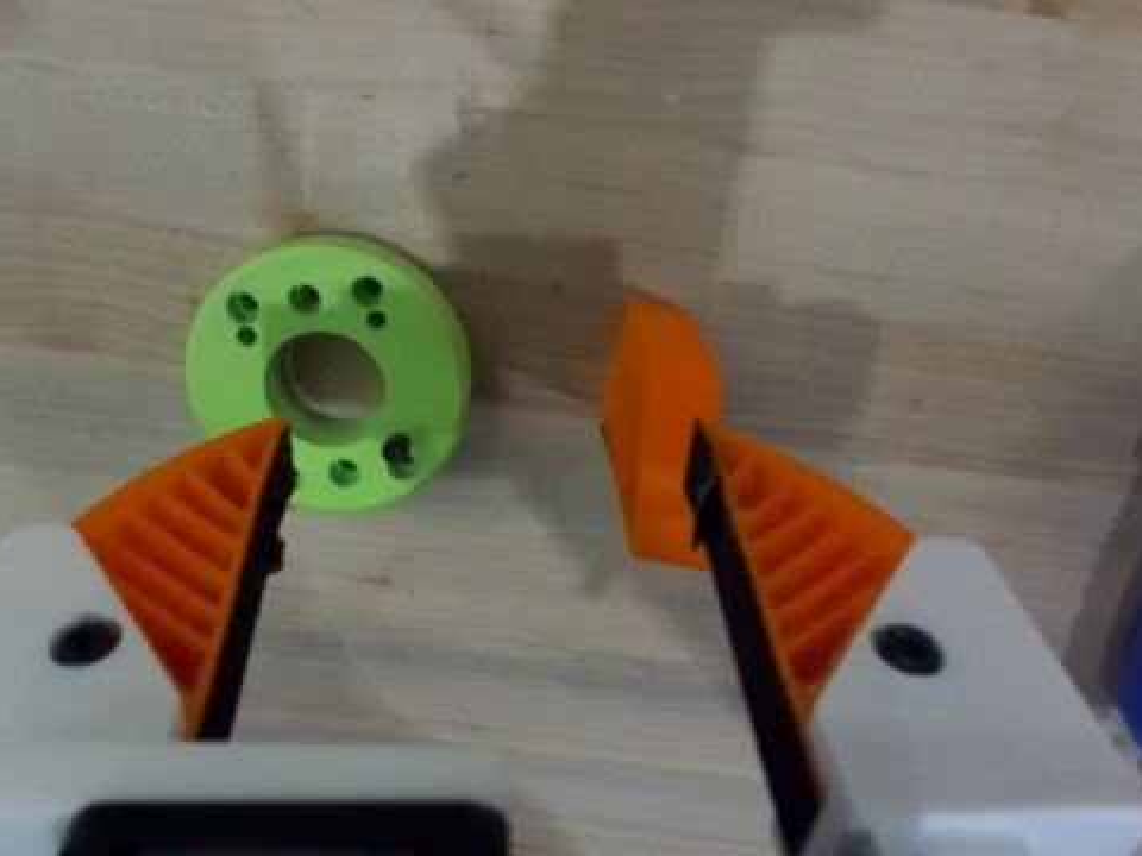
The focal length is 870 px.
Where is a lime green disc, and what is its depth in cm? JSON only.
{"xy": [324, 284], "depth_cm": 26.2}
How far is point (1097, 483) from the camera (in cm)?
30.4
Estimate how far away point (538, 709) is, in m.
0.347
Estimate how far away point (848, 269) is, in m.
0.277
